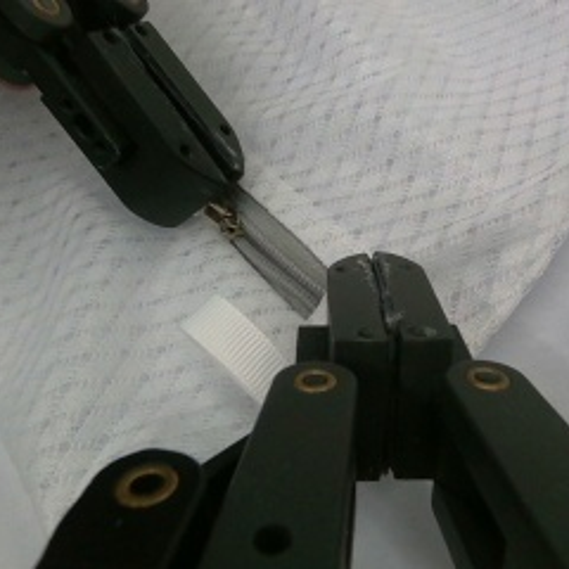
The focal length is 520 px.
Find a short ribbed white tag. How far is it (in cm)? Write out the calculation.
Pixel: (233, 344)
Edge pixels: (221, 364), (255, 325)
Size in the image = sqrt((255 - 221)^2 + (364 - 325)^2) = 52 px
Actual size: about 1.0 cm
Depth = focal length * actual size / size in the image = 520 * 1.0 / 52 = 10.0 cm
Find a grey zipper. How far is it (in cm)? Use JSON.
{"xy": [283, 259], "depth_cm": 11.9}
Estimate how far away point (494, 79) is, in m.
0.148
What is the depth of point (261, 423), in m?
0.061
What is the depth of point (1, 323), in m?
0.124
